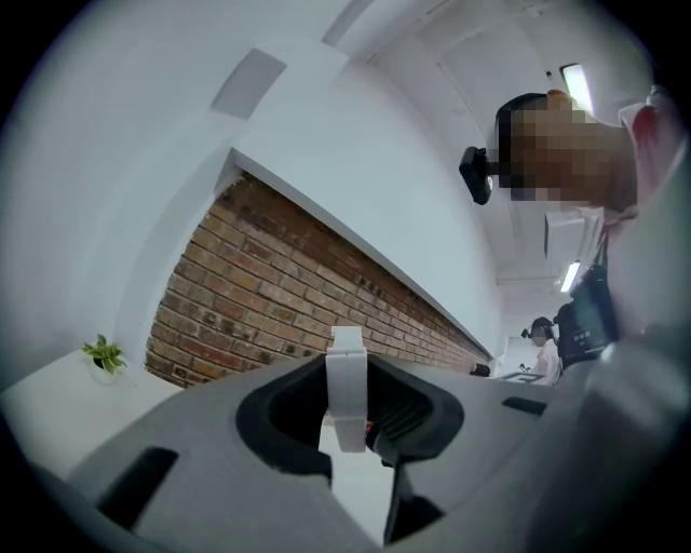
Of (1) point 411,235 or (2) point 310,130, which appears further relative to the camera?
(1) point 411,235

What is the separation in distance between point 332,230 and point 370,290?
36.4 centimetres

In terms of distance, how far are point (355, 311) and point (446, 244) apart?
888 mm

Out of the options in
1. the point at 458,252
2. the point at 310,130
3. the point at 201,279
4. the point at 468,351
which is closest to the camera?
the point at 201,279

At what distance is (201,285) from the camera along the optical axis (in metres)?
0.436

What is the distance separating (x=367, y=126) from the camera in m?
0.685

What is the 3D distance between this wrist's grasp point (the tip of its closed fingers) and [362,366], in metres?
0.017

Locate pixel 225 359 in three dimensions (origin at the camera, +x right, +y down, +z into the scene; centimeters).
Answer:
(-41.8, 29.4, 45.8)

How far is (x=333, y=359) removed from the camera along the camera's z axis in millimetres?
96

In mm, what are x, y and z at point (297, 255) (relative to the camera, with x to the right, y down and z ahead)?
(-189, -80, 636)

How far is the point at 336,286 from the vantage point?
73.1 cm

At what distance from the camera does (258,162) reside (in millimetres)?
416

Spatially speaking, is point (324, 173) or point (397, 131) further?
point (397, 131)

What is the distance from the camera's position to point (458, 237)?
127.5cm

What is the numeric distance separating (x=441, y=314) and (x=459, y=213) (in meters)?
0.998

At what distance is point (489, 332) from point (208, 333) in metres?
3.531

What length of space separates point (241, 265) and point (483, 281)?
2.628m

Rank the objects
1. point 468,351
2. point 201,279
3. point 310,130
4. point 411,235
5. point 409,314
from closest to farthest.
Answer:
1. point 201,279
2. point 310,130
3. point 411,235
4. point 409,314
5. point 468,351

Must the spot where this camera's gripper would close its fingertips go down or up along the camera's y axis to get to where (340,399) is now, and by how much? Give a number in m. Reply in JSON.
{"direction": "down", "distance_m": 0.026}

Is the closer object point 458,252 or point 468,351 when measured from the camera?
point 458,252

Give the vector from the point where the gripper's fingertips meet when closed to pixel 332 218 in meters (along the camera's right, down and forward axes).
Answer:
(-0.055, -0.267, 0.482)

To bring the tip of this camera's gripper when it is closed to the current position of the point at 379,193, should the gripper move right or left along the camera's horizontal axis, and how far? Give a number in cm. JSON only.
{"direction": "right", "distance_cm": 15.5}

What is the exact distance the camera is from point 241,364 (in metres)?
0.487

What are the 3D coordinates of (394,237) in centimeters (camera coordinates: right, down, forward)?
(24.1, -18.5, 75.4)

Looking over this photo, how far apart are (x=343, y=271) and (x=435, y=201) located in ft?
2.961

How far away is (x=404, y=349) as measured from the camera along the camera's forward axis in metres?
1.001

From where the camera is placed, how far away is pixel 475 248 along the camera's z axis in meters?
1.631
